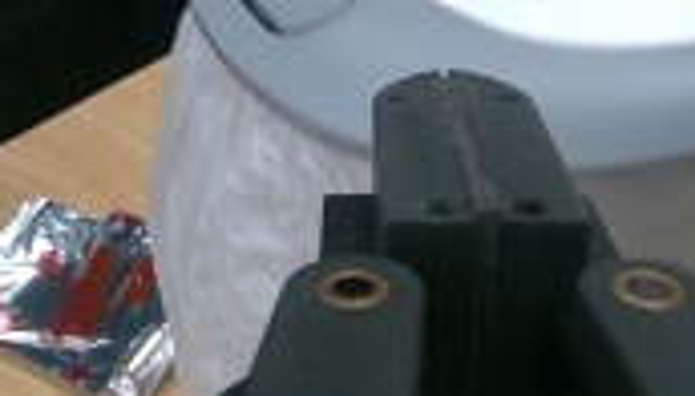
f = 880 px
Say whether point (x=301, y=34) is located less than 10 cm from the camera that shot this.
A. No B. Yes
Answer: A.
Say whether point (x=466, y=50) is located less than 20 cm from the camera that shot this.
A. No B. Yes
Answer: B.
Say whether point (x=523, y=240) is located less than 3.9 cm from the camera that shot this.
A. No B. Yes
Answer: A.
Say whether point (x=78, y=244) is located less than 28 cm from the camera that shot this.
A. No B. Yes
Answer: A.
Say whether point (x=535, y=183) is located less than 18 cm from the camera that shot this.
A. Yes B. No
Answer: A.
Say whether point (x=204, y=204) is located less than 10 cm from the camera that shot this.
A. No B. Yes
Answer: A.
